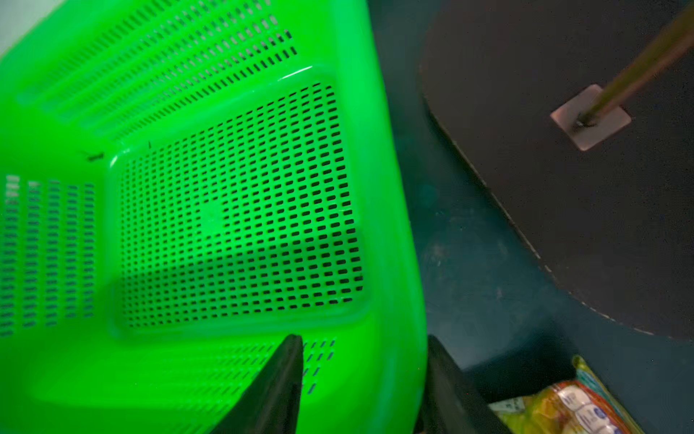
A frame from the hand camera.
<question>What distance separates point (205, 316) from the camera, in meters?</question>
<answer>0.225 m</answer>
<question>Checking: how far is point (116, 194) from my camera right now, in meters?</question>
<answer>0.271 m</answer>
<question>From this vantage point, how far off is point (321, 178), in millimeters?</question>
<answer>196 mm</answer>
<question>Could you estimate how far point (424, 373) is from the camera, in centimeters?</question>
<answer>7.2 cm</answer>
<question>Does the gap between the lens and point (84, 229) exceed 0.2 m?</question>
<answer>Yes</answer>
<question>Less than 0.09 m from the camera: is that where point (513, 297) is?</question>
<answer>No</answer>
